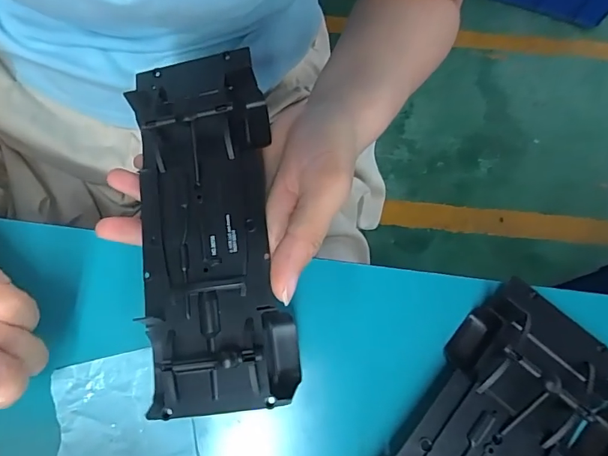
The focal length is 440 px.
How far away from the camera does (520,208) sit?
1139 millimetres

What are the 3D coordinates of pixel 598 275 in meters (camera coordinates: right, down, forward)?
(0.546, 0.088, 0.863)

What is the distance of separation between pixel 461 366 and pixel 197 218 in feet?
0.53

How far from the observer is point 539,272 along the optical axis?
1.23 metres

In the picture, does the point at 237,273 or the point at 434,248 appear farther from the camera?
the point at 434,248

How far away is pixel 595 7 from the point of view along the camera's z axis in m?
1.20

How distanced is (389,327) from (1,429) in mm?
222

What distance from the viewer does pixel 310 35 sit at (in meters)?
0.44

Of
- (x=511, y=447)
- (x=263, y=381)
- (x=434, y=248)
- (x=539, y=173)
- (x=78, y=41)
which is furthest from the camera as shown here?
(x=539, y=173)

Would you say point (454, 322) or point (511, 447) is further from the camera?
point (454, 322)

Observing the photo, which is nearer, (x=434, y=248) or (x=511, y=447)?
(x=511, y=447)

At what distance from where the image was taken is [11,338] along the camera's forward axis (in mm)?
181

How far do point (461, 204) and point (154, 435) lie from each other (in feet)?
3.39

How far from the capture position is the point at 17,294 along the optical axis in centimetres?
18.6

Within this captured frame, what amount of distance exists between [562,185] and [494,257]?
0.29 metres

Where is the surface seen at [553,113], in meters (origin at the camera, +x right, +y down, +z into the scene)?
(0.643, -0.296, 1.191)

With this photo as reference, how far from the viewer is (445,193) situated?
1.15 m

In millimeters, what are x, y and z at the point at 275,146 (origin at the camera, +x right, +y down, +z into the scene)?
(-17, -46, 250)

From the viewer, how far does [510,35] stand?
1.29 m

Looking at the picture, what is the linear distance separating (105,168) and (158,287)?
209 mm

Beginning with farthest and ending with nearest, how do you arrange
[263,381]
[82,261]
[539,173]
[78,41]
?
1. [539,173]
2. [78,41]
3. [82,261]
4. [263,381]

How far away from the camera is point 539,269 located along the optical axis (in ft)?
4.06
